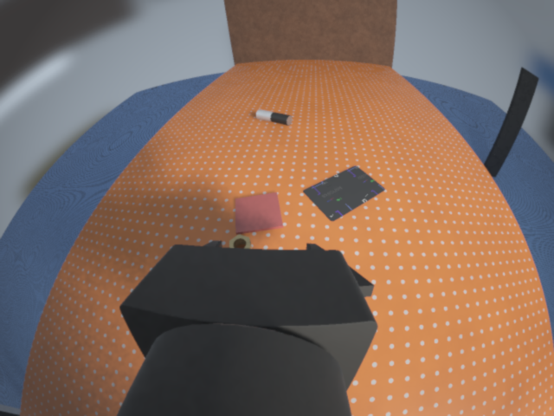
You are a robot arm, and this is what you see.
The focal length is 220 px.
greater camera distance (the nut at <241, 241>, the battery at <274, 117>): The battery.
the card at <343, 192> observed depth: 24.1 cm.
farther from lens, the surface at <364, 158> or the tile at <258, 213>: The surface at <364, 158>.
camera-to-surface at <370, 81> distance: 52.1 cm.
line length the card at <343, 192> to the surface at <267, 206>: 8.7 cm.
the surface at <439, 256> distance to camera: 17.5 cm.
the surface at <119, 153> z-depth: 215.6 cm.
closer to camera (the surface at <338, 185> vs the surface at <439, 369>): The surface at <439, 369>.
